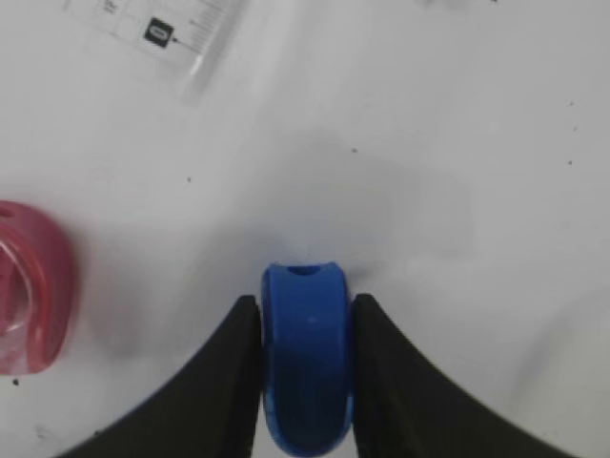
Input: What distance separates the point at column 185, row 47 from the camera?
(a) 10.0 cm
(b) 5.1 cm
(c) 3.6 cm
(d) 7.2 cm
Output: a
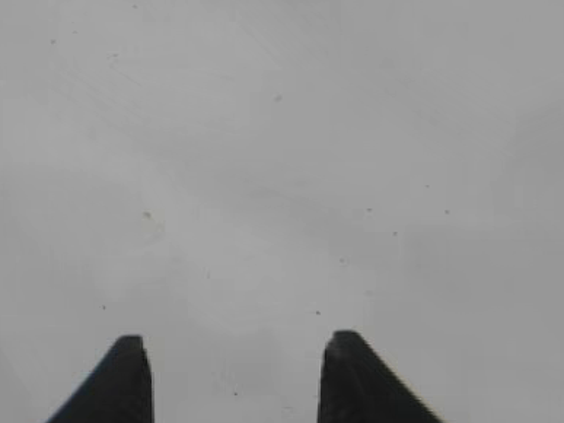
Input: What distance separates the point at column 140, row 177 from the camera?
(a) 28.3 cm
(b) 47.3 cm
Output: a
